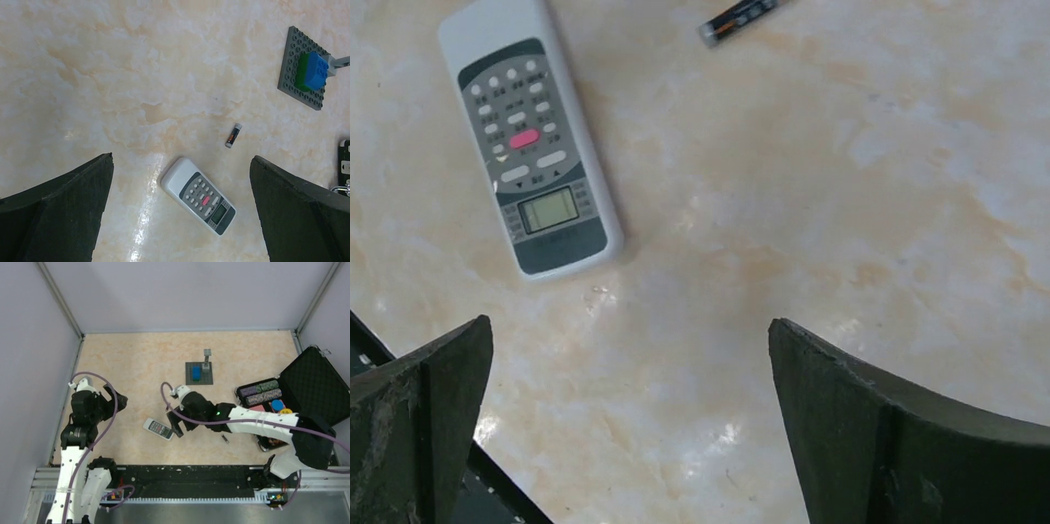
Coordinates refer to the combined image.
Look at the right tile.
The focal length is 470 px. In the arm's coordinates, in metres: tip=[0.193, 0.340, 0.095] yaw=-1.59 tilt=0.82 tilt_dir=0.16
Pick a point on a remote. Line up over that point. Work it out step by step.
Remote: at (532, 136)
Where the gripper would land: (663, 295)
Gap right in the image ≈ -0.058 m
Gap up in the image ≈ 0.074 m
Image right, in the arm's axes = (cos(yaw), sin(yaw)) = (cos(-1.59), sin(-1.59)) = (-0.019, -1.000)
Image up, in the arm's axes = (-sin(yaw), cos(yaw)) = (1.000, -0.019)
Move = gap right × image right + gap up × image up = -0.058 × (-0.019, -1.000) + 0.074 × (1.000, -0.019) = (0.075, 0.057) m
Target = tip + move = (0.193, 0.340) + (0.075, 0.057) = (0.268, 0.397) m
Length of the move = √(0.075² + 0.057²) = 0.094 m
Lined up already (within 0.02 m)? 0.094 ≥ 0.02, so no
